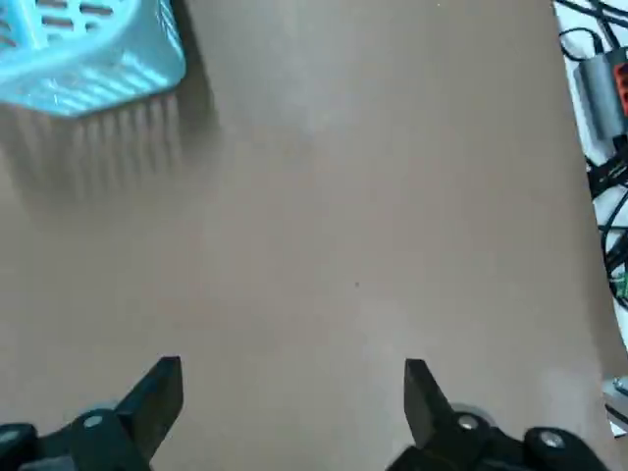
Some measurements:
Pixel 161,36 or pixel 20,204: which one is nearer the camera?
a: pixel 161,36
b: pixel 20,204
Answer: a
